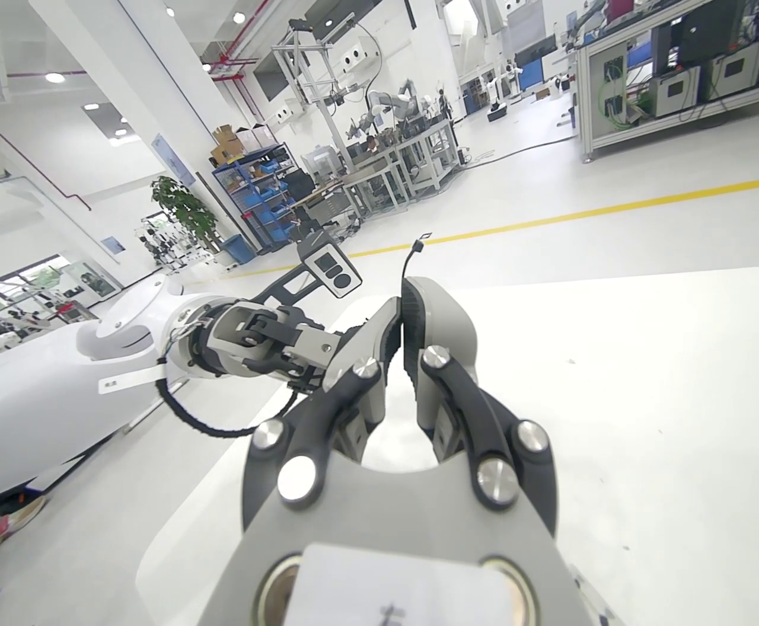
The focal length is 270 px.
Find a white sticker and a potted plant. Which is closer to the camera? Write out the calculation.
White sticker: at (341, 585), depth: about 4.3 cm
Potted plant: at (175, 198), depth: about 390.9 cm
Comparison: 4.3 < 390.9
Answer: white sticker
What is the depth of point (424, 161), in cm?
370.6
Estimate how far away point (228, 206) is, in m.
3.861
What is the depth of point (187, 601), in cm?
29.1
